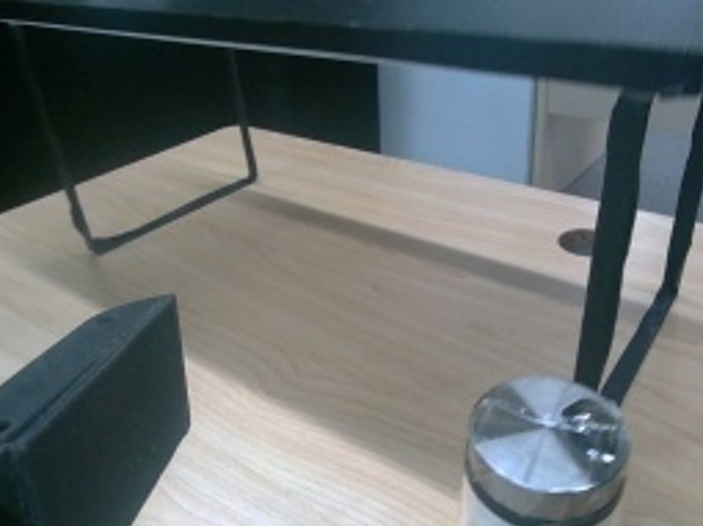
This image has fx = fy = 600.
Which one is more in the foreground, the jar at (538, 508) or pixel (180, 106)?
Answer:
jar at (538, 508)
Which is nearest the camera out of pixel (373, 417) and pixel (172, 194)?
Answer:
pixel (373, 417)
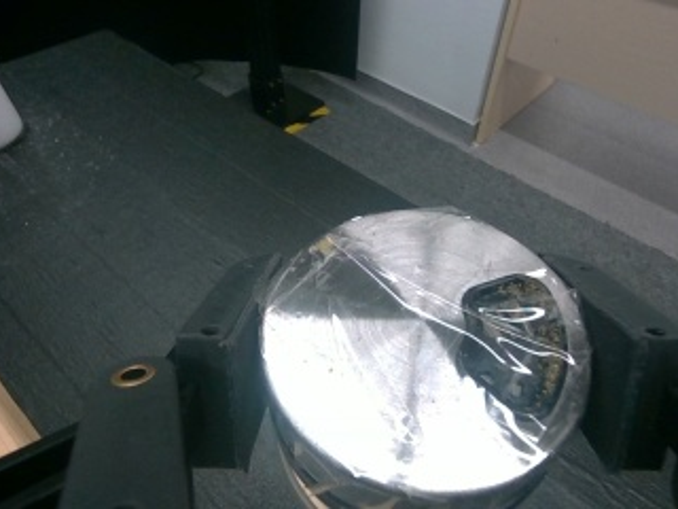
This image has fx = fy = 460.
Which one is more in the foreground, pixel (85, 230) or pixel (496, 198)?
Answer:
pixel (85, 230)
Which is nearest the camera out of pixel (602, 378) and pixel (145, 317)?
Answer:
pixel (602, 378)
